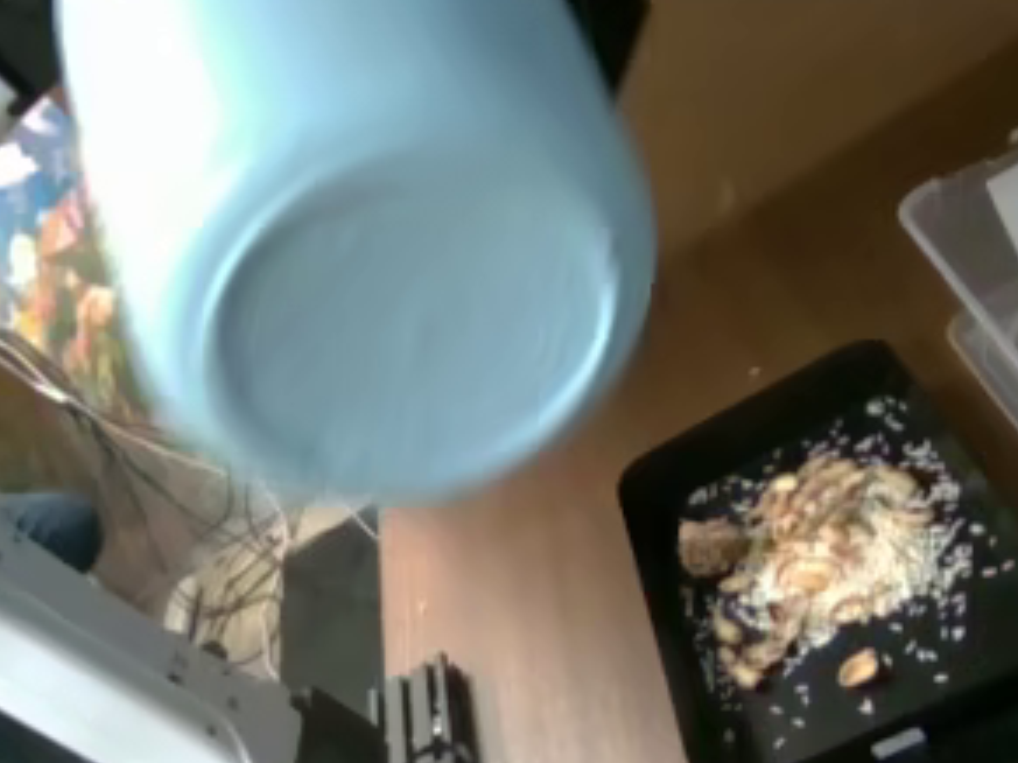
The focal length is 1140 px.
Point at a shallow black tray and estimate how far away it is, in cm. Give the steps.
Pixel: (750, 740)
Endpoints: (666, 670), (987, 492)
Apparent span = √((987 − 666)² + (670 − 492)²) = 367 px
Real span ≈ 19.6 cm
Depth = focal length × real span / apparent span = 1140 × 19.6 / 367 = 60.9 cm
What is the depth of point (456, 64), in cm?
12.9
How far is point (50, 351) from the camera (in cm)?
272.7
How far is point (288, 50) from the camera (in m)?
0.13
